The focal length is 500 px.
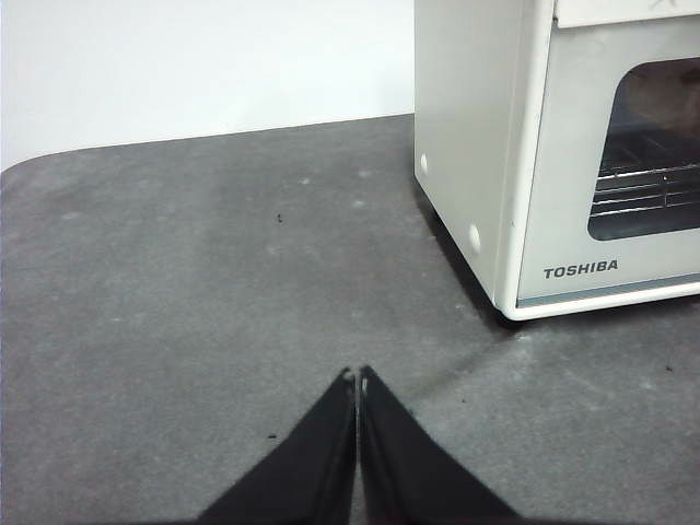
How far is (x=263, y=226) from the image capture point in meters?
0.451

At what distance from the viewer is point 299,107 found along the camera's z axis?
682 mm

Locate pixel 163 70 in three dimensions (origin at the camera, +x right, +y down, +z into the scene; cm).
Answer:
(-24.7, -24.4, 63.2)

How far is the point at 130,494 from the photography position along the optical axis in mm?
233

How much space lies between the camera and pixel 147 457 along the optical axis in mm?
250

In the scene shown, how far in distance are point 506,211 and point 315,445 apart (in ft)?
0.632

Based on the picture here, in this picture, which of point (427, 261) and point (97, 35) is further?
point (97, 35)

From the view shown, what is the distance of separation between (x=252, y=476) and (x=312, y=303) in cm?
27.5

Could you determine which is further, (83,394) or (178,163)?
(178,163)

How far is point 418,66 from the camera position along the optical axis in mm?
385

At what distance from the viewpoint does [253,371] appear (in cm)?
29.6

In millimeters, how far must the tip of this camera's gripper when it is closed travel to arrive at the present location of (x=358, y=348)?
175

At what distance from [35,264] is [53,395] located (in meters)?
0.180

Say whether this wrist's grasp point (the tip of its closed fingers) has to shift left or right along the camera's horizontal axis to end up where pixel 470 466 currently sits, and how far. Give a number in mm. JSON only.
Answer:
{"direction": "right", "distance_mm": 53}

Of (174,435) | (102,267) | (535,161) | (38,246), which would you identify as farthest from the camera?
(38,246)

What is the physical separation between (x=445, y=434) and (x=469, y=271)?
149 millimetres

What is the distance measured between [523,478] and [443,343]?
3.72 inches

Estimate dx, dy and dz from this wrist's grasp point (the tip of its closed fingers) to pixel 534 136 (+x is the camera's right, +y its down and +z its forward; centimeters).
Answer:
(7.8, -8.3, 8.8)

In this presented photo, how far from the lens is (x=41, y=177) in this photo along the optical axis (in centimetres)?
59.5

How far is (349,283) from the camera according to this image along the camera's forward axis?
0.365 metres

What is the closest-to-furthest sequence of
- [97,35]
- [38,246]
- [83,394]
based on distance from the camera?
[83,394]
[38,246]
[97,35]

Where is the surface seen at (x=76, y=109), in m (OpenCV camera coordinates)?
(-0.362, -0.197, 0.641)

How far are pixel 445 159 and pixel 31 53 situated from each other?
554 millimetres

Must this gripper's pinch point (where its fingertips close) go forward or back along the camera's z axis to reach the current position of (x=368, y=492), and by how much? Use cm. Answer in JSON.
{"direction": "back", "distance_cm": 3.6}

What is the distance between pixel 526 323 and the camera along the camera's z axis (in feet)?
1.030

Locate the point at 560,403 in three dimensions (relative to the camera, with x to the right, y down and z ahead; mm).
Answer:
(105, 73, 260)
